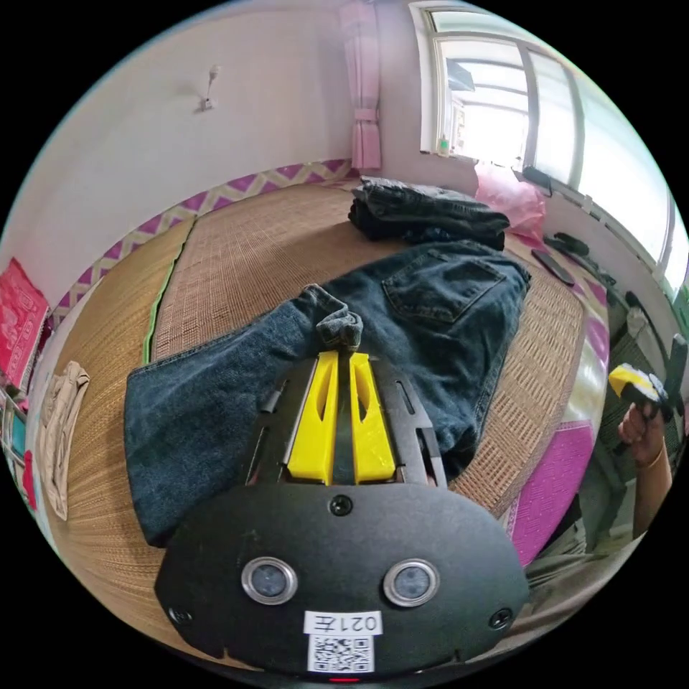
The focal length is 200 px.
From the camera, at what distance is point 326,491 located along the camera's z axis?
0.05 meters

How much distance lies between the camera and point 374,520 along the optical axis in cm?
4.2
